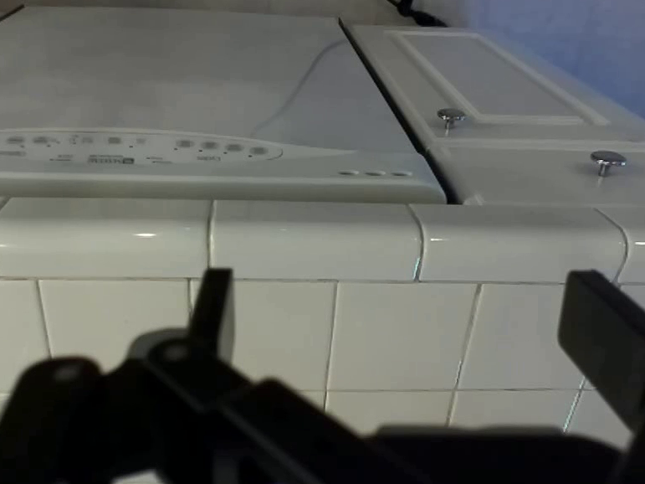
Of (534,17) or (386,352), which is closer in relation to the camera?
(386,352)

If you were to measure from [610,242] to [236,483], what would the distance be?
44.7cm

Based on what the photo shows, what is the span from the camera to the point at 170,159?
0.53 m

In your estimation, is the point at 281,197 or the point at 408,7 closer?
the point at 281,197

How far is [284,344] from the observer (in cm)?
49.5

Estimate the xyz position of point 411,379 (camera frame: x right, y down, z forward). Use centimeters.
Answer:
(7.4, 11.6, 52.9)

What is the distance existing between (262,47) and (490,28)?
543mm

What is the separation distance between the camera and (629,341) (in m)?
0.13

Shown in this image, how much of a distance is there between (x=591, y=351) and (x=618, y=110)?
2.292ft

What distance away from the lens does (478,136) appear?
2.096ft

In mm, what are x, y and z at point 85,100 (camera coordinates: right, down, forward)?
(-260, -156, 653)

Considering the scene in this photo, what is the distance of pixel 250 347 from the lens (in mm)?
493

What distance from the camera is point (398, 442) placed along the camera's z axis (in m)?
0.10

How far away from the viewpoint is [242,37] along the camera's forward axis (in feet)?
3.22

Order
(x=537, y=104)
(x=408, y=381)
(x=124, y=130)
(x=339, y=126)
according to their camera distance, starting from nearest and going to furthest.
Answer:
(x=408, y=381) < (x=124, y=130) < (x=339, y=126) < (x=537, y=104)

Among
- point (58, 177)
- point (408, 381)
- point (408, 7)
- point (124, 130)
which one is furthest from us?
point (408, 7)

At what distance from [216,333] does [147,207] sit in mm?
345

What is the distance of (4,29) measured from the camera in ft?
3.03

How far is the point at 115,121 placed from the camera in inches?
23.83

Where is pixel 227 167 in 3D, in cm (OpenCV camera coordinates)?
(-8.2, -6.5, 52.1)

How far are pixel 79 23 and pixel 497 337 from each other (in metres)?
0.85

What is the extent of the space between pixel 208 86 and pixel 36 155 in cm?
26.6

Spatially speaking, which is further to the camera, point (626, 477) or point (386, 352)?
point (386, 352)
